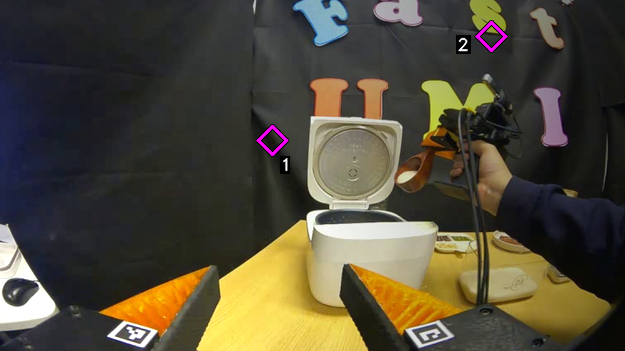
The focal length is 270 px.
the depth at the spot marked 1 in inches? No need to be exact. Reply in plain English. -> The photo places the spot marked 1 at a depth of 42 inches.
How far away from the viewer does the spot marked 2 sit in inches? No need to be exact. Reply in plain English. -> Measured from the camera, the spot marked 2 is 32 inches away.
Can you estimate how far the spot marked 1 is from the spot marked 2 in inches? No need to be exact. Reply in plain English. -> The actual distance between the spot marked 2 and the spot marked 1 is close to 44 inches.
